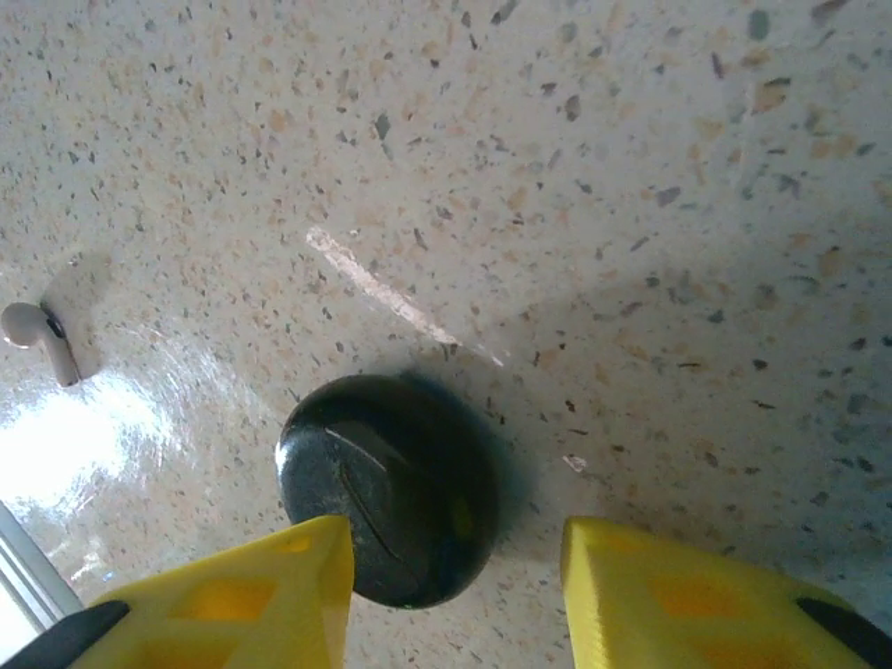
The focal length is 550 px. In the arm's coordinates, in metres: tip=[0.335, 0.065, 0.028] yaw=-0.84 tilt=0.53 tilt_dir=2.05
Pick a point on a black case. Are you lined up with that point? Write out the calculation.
Black case: pixel (388, 488)
Spot straight below the gripper: (465, 532)
Gap right in the picture ≈ -0.013 m
Gap up in the picture ≈ 0.008 m
Picture right, in the arm's axes = (cos(yaw), sin(yaw)) = (cos(-0.84), sin(-0.84)) = (0.667, -0.745)
Picture up, in the arm's axes = (-sin(yaw), cos(yaw)) = (0.745, 0.667)
Move = gap right × picture right + gap up × picture up = -0.013 × (0.667, -0.745) + 0.008 × (0.745, 0.667) = (-0.003, 0.015) m
New position = tip + move = (0.335, 0.065) + (-0.003, 0.015) = (0.332, 0.080) m
Distance to move = √((-0.003)² + 0.015²) = 0.015 m
Lined up (within 0.02 m)? 0.015 < 0.02, so yes
